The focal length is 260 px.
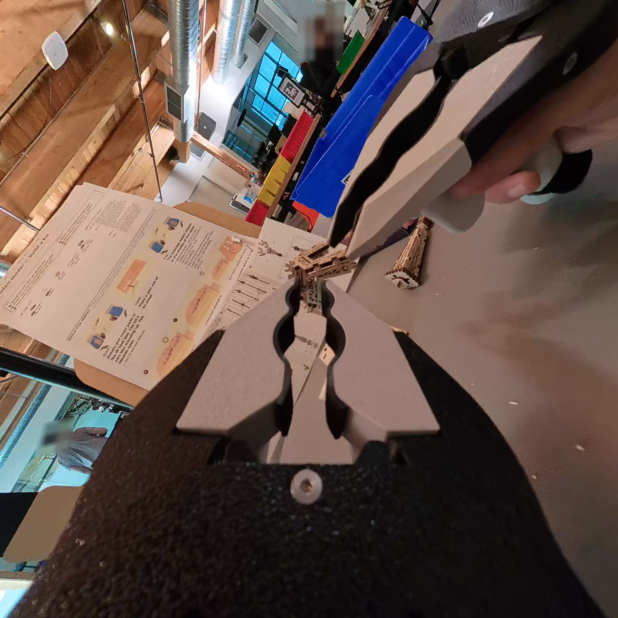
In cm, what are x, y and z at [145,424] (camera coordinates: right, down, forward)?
(-4.1, 2.9, 6.5)

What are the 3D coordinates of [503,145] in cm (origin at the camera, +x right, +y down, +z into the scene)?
(8.8, -7.4, 11.8)

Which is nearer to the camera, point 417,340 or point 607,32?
point 607,32

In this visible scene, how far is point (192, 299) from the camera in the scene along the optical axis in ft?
1.369

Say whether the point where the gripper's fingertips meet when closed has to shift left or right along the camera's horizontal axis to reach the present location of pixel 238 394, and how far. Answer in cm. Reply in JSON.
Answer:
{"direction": "left", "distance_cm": 2.0}

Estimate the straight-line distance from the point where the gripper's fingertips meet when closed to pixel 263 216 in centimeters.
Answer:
182.3

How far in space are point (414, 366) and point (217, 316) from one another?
35.1cm

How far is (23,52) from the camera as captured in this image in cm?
231.5

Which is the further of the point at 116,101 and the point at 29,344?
the point at 29,344

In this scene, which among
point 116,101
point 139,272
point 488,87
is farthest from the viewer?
point 116,101

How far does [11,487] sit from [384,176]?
24.233ft

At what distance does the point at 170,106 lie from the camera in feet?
15.248

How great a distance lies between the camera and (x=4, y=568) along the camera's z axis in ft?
12.541

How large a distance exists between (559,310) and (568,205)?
0.254 ft

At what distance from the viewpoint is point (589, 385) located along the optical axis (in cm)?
12.4

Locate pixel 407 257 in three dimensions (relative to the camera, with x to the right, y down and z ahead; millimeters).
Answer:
(98, -51, 256)

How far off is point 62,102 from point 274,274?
5.009 m

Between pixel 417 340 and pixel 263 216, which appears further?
pixel 263 216

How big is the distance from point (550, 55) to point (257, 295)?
1.140ft

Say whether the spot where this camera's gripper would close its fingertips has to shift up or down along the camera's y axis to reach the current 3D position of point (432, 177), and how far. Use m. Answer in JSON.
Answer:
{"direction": "up", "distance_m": 0.040}

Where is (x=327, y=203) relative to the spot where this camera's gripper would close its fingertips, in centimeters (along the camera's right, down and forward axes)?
(4.2, -22.0, 42.5)

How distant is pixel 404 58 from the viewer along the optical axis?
46.2 centimetres

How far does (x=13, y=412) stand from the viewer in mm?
4845

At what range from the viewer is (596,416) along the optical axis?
0.118 m

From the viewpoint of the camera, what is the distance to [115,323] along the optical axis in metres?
0.406

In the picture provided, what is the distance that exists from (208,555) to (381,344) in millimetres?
69

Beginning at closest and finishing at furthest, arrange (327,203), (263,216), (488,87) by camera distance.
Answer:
(488,87) → (327,203) → (263,216)
